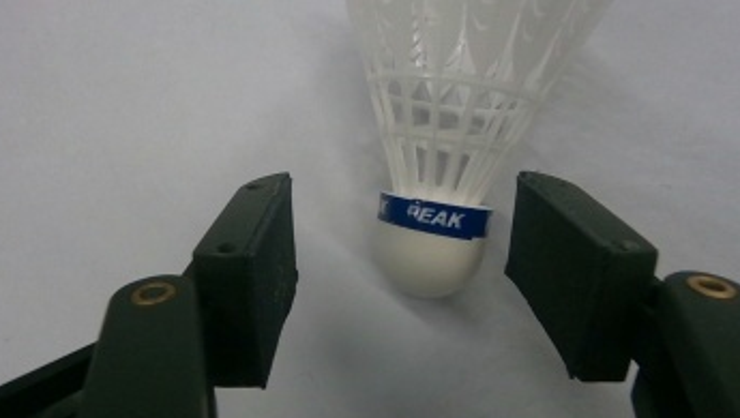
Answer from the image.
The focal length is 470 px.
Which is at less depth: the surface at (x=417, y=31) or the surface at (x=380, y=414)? surface at (x=417, y=31)
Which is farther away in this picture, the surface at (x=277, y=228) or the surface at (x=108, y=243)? surface at (x=108, y=243)
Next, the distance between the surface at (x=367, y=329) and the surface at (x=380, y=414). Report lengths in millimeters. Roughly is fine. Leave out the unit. 22
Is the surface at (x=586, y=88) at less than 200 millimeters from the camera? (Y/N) Y
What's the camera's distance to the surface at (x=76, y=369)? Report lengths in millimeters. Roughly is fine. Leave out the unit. 67
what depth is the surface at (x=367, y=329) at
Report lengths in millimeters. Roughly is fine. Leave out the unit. 122
